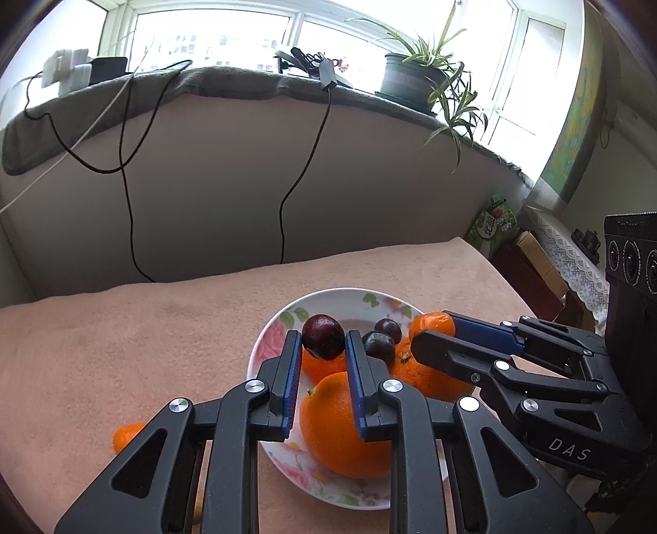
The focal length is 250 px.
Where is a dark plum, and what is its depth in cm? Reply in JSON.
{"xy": [322, 334], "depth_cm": 11.6}
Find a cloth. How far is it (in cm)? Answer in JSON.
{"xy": [181, 341], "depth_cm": 17.7}
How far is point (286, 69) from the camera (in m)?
0.528
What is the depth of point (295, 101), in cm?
27.9
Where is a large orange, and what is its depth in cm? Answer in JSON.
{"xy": [329, 432], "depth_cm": 10.9}
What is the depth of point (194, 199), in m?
0.302
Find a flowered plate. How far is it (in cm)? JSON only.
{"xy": [357, 308], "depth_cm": 22.0}
